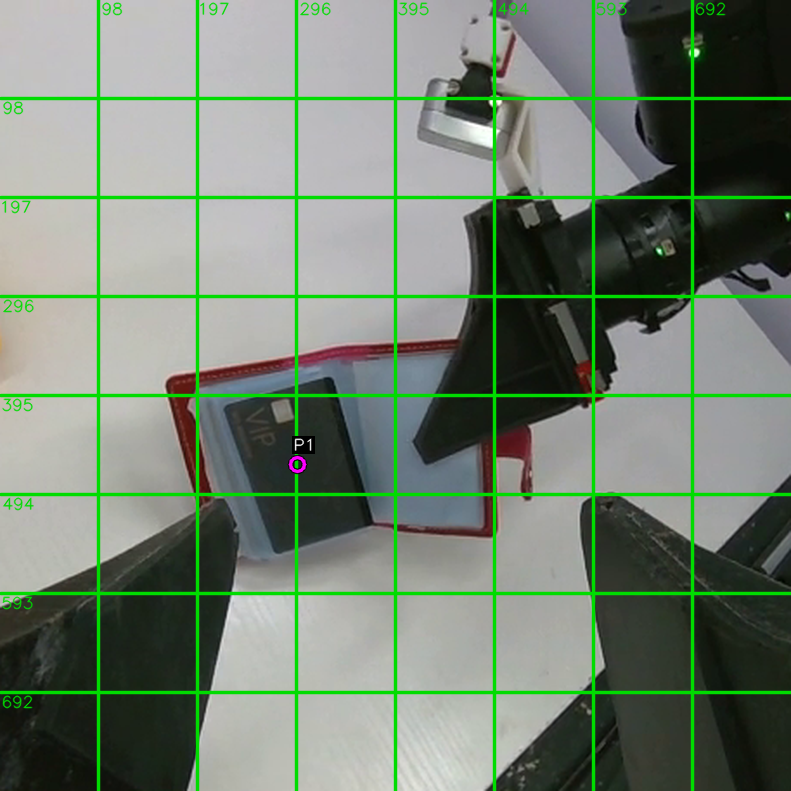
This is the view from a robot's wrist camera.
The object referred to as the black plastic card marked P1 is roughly 3 in long.
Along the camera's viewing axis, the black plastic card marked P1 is 13 in out.
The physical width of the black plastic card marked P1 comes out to 2 in.
